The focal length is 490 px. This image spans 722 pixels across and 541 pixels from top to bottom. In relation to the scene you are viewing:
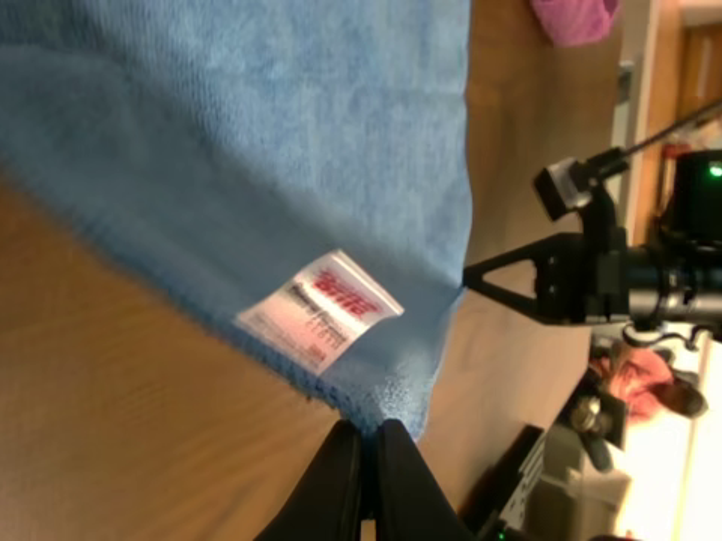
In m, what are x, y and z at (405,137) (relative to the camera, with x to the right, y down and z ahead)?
(0.026, -0.079, 0.290)

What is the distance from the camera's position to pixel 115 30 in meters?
0.15

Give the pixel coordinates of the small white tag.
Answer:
(324,308)

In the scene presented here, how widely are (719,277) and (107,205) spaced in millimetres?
378

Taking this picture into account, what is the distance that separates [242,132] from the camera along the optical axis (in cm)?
19.6

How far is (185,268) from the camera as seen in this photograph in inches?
6.89

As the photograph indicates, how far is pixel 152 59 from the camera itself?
0.533ft

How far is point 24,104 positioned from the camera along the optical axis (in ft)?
0.44

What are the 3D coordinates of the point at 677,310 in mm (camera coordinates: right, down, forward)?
(222, 28, 339)

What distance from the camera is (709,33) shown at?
4.690 ft

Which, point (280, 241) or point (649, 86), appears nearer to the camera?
point (280, 241)

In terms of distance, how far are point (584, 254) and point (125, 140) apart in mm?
300

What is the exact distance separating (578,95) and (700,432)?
3343 millimetres

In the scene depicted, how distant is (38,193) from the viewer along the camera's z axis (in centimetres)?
14.1

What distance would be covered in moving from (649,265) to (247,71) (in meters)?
0.30

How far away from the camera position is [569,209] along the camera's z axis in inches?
14.46

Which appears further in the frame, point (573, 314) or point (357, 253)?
point (573, 314)

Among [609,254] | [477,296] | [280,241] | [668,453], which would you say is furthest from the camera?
[668,453]
